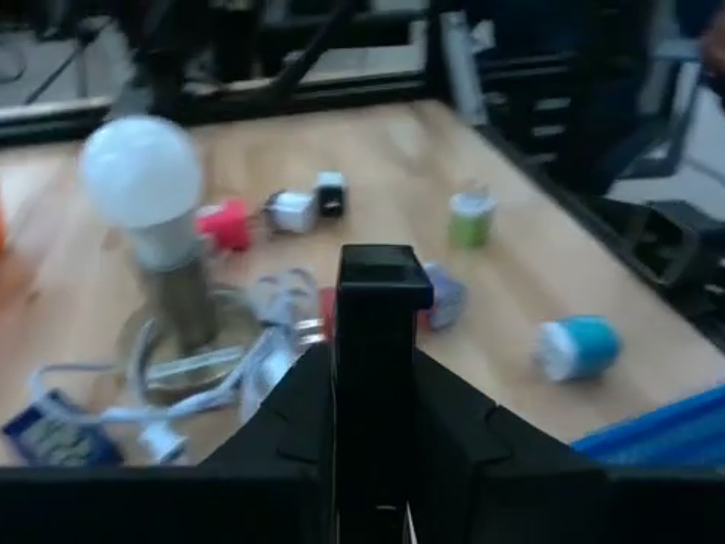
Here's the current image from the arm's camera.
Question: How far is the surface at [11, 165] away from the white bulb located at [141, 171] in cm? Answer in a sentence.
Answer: The distance separating the surface at [11, 165] and the white bulb located at [141, 171] is roughly 48.9 cm.

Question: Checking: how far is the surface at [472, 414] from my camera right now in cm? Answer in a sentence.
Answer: The surface at [472, 414] sits 7.3 cm from the camera.

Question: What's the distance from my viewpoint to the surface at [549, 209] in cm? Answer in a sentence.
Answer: Seen from the camera, the surface at [549, 209] lies at a depth of 44.9 cm.

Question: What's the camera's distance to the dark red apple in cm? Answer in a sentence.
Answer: The camera can't see the dark red apple from here.

